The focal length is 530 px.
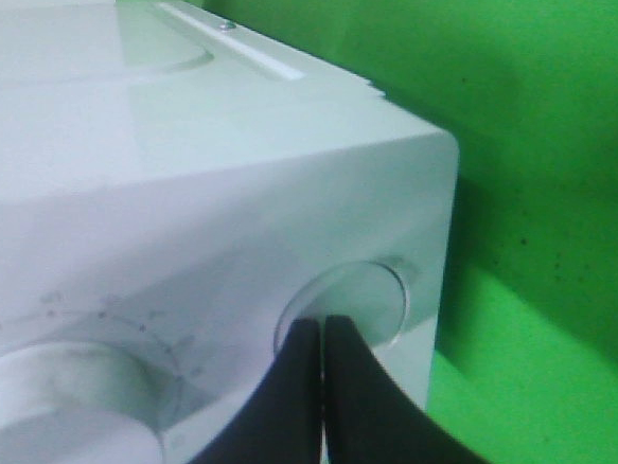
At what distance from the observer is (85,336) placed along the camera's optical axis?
0.098 m

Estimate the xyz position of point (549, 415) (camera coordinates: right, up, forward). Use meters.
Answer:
(0.058, -0.045, 0.131)

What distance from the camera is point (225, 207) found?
3.85 inches

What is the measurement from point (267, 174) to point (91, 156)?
0.106 feet

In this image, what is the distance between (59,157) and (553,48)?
10.0 centimetres

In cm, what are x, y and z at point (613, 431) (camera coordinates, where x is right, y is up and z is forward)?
(6.5, -4.2, 11.5)

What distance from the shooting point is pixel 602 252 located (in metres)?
0.109

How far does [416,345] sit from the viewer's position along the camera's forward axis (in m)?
0.138

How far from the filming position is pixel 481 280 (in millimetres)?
144

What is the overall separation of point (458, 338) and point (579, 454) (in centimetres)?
4.3

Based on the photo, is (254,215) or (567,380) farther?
(567,380)

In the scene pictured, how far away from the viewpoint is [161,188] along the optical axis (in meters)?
0.092

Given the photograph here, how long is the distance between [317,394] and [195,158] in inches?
1.93

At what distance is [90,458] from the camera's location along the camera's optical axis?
0.094 m

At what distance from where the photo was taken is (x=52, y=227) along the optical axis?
0.087 m

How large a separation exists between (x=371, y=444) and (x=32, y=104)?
0.340 feet

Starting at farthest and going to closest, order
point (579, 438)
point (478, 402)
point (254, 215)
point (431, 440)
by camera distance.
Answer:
point (478, 402) → point (579, 438) → point (254, 215) → point (431, 440)

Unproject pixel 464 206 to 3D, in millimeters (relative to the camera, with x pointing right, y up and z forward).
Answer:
(42, 7, 143)

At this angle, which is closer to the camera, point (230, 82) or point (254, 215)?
point (254, 215)

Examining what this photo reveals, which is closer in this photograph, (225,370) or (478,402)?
(225,370)

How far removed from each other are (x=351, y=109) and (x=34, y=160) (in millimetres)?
70

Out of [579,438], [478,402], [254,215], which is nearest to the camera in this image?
[254,215]

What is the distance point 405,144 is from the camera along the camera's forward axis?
110 millimetres
